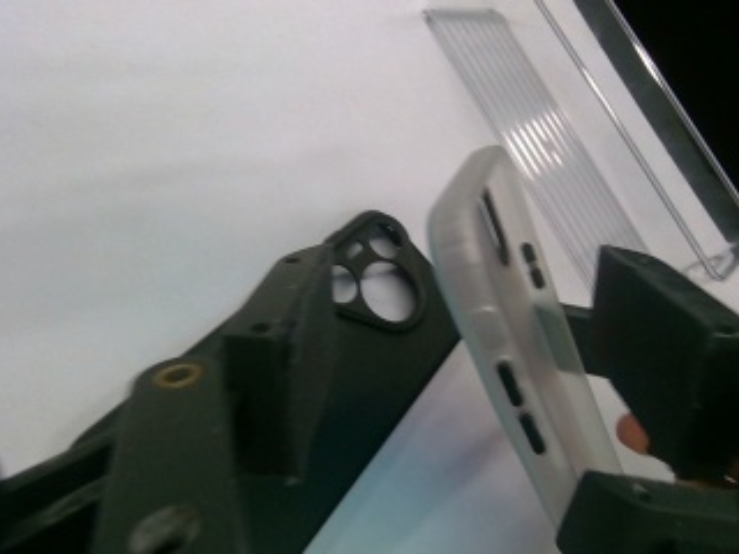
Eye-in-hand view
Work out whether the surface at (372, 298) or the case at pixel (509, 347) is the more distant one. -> The surface at (372, 298)
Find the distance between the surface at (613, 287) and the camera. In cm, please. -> Around 10.3 centimeters
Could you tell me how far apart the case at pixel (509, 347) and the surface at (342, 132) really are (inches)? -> Around 7.7 inches
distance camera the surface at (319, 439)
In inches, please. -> Around 7.4 inches
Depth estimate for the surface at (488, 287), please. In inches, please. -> Around 4.0 inches
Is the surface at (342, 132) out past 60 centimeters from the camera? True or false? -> False
